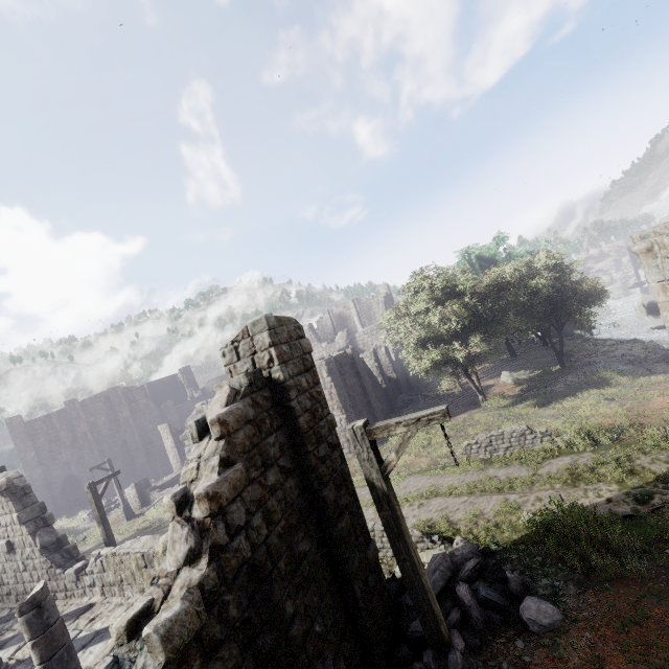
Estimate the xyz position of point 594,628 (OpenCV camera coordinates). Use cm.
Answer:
(441, 500, 568)

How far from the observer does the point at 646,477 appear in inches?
343

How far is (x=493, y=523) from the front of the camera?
9.08 m

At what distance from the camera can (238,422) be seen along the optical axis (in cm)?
538

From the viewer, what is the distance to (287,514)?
5.64m

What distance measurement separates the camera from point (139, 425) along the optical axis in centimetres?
4228

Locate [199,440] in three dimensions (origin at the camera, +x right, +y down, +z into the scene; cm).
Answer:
(-216, 169, 533)

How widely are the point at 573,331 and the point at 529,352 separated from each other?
11.6 meters

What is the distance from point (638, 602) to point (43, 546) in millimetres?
16005

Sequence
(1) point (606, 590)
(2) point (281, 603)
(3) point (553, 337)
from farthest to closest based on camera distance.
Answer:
(3) point (553, 337), (1) point (606, 590), (2) point (281, 603)

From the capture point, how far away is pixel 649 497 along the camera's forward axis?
7977mm

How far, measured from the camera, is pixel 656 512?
7328 mm

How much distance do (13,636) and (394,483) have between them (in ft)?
42.3

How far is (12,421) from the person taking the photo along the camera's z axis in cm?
3550

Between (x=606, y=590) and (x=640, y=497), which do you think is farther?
(x=640, y=497)

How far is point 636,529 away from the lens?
7.27m

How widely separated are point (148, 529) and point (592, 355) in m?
32.4

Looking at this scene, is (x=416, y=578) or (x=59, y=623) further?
(x=59, y=623)

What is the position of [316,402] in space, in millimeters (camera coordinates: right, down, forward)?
(-389, 1458, 7121)

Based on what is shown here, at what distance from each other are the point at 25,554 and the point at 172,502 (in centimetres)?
1197

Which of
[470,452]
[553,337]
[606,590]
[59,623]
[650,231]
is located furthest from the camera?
[553,337]

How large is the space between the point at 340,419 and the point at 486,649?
1376 centimetres

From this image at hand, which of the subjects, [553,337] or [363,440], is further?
[553,337]
